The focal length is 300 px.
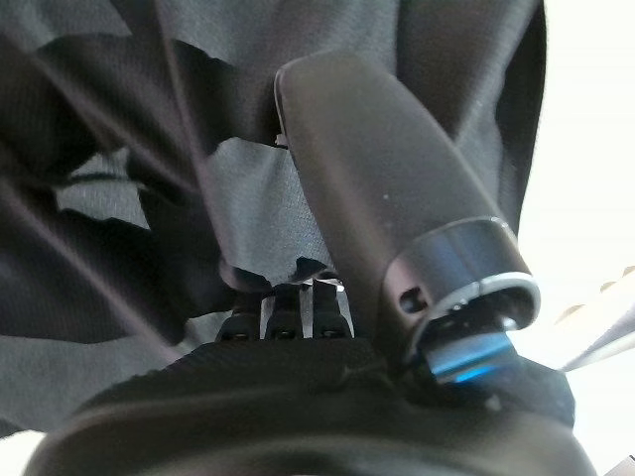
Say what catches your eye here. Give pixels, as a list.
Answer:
- dark folds (120, 248)

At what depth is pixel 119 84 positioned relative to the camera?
10.2cm

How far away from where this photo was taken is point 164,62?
100mm

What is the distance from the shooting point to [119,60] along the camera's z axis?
0.099 m

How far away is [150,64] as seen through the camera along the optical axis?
100 millimetres
